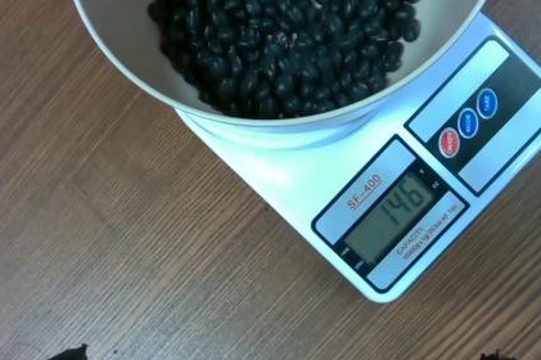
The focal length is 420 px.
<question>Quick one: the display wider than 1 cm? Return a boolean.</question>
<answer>true</answer>
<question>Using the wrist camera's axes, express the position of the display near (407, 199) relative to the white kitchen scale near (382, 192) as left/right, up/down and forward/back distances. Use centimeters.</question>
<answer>right 1.4 / down 0.4 / forward 0.0</answer>
